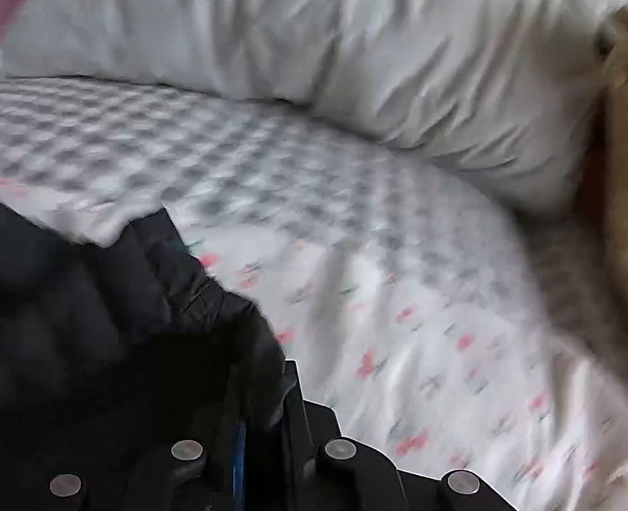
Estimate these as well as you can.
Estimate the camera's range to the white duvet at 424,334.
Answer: 7.3 inches
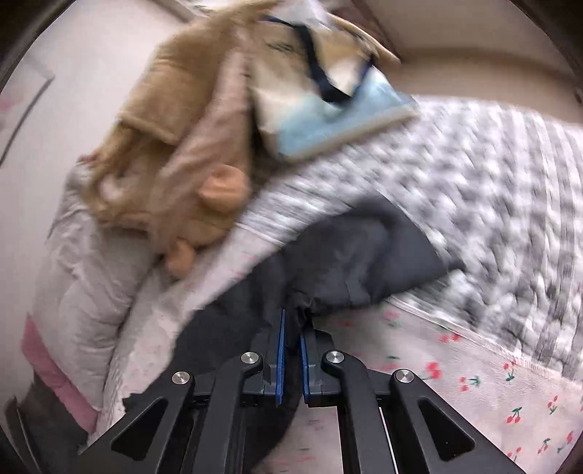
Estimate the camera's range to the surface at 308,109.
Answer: 11.5 inches
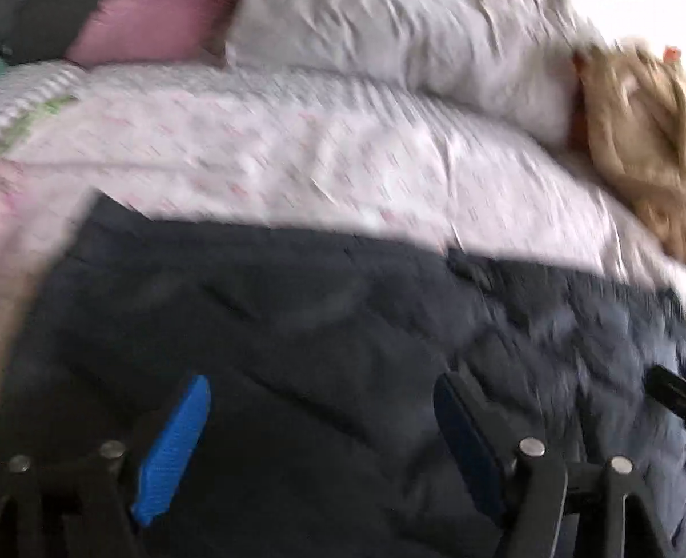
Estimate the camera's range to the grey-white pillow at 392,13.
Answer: 18.8 inches
